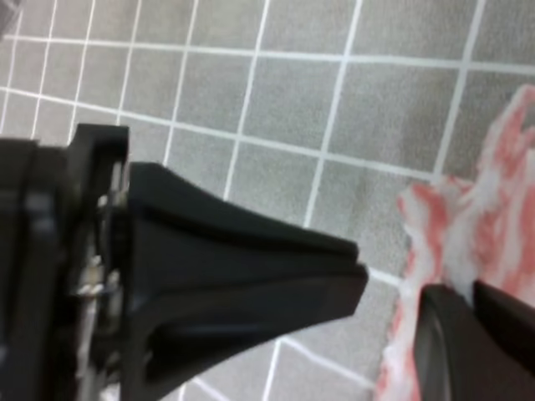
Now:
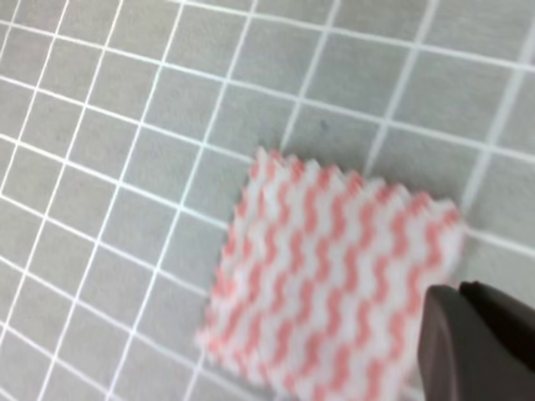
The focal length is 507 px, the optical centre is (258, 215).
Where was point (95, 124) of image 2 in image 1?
[185, 147]
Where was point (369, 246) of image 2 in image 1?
out of view
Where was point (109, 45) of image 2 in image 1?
[191, 44]
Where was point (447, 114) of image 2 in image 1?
out of view
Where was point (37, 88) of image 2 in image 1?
[119, 112]
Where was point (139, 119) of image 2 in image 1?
[235, 132]
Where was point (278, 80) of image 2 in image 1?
[427, 43]
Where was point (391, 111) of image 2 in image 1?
out of view
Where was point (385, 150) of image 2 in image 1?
out of view
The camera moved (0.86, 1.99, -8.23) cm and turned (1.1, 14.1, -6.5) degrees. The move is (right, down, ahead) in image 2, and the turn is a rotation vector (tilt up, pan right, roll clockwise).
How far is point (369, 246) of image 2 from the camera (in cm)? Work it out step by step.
In image 1: out of view, so can't triangulate
Depth ≈ 23.8 cm
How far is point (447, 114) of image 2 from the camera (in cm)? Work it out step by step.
In image 1: out of view, so can't triangulate
Depth ≈ 23.2 cm
